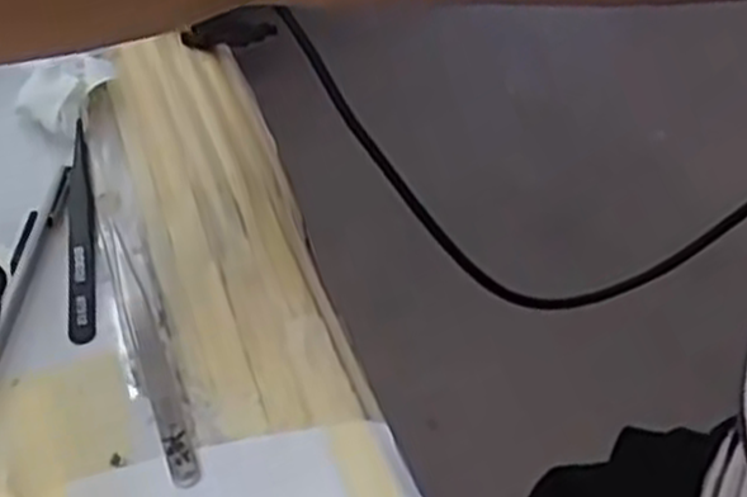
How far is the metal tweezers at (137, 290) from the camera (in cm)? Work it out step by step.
Edge pixels: (89, 105), (183, 489)
Actual size across the view ~ 16.2 cm
Size in the image = sqrt((183 - 89)**2 + (489 - 105)**2) = 395 px
Focal length ~ 1000 px
Depth = focal length * actual size / size in the image = 1000 * 16.2 / 395 = 41.0 cm
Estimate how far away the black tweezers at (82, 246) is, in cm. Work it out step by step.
Edge pixels: (78, 121), (83, 343)
Actual size across the view ~ 9.3 cm
Size in the image = sqrt((83 - 78)**2 + (343 - 121)**2) = 222 px
Depth = focal length * actual size / size in the image = 1000 * 9.3 / 222 = 41.9 cm
